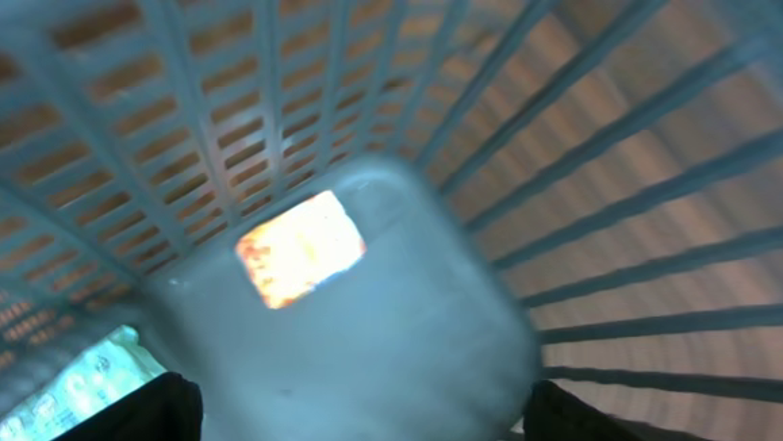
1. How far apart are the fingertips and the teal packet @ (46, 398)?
Roughly 25.3 cm
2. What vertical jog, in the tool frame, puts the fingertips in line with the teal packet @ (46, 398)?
Down 12.4 cm
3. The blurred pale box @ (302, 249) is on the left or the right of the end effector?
Left
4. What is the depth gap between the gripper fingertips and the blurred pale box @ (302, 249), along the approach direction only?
Roughly 20.2 cm
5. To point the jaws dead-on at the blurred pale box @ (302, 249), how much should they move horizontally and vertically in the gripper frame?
Left 3.9 cm, down 6.5 cm
